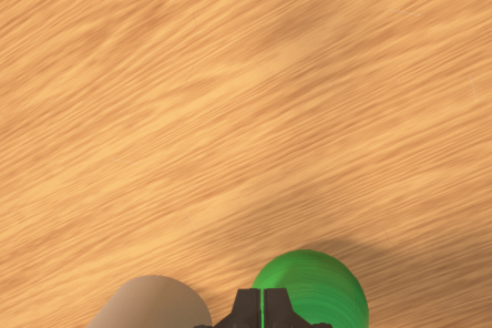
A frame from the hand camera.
Question: What is the lateral distance, with direction, from the gripper tips to the ball? In cm, please. Round it.
Answer: right 3 cm

Question: Tell me how much farther the gripper must advance to line up with point (106, 79). In cm, please. Round it.
Answer: 9 cm

Question: Do I correct left or right to get aligned with point (491, 8)?
Answer: right

Question: How far sideways must you move the gripper to be aligned with point (106, 79)? In cm, please. Round it.
Answer: left 9 cm

Question: How far should the end effector advance along its axis to be level with point (491, 8)? In cm, please. Round it.
Answer: 7 cm

Question: What's the camera's distance to the ball? In cm, please. Round it.
Answer: 15 cm

